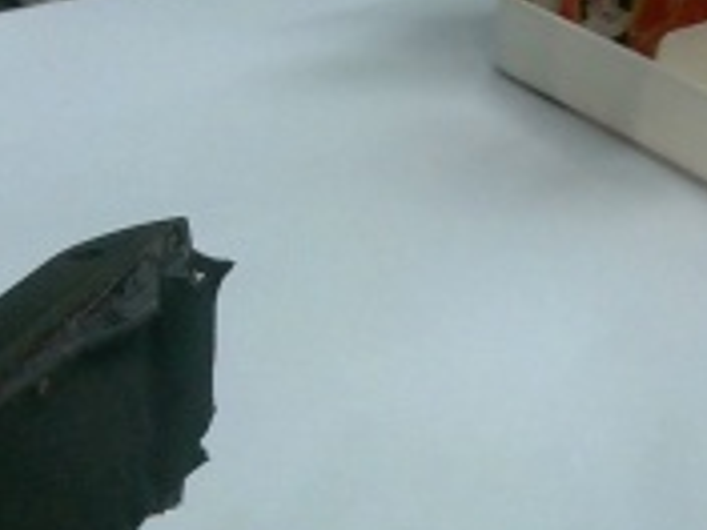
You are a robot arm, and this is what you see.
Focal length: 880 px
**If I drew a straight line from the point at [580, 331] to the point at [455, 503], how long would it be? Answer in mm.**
Roughly 96 mm.

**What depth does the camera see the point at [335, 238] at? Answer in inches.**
It's roughly 14.1 in from the lens.

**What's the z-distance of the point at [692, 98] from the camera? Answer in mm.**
Looks like 391 mm.

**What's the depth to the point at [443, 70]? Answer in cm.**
Around 48.8 cm.

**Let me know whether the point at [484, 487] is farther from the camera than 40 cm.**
No

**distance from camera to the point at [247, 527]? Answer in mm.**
253 mm or so.

